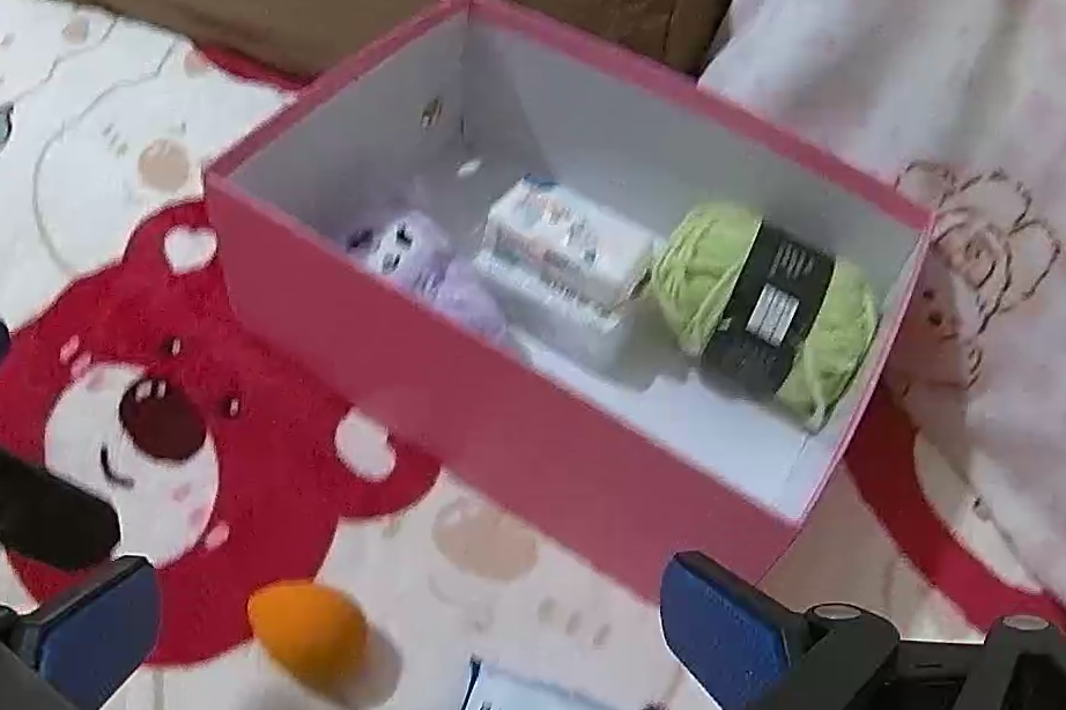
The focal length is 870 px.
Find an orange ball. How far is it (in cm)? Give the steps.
Position in the image: (310, 627)
Edge pixels: (264, 588), (358, 668)
Size in the image = sqrt((358 - 264)^2 + (668 - 588)^2) = 123 px
Physical size: about 4.9 cm
Distance = focal length * physical size / size in the image = 870 * 4.9 / 123 = 34.7 cm
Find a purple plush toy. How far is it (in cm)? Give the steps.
Position in the image: (407, 251)
Edge pixels: (366, 224), (495, 301)
Size in the image = sqrt((495 - 366)^2 + (301 - 224)^2) = 150 px
Physical size: about 7.5 cm
Distance = focal length * physical size / size in the image = 870 * 7.5 / 150 = 43.5 cm
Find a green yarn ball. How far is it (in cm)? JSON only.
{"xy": [696, 272], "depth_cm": 38.7}
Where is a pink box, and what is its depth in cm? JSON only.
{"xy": [638, 459], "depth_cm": 28.9}
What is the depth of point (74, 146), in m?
0.54
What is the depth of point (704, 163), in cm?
42.1
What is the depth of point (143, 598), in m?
0.12
